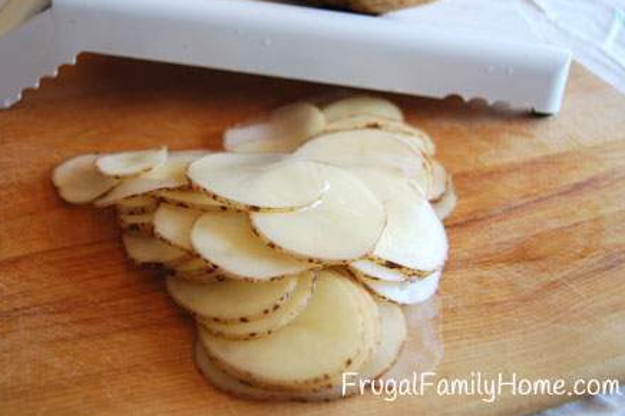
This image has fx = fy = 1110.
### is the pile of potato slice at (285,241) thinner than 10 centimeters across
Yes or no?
No.

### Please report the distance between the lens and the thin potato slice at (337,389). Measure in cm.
43.0

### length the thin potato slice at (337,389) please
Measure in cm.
7.7

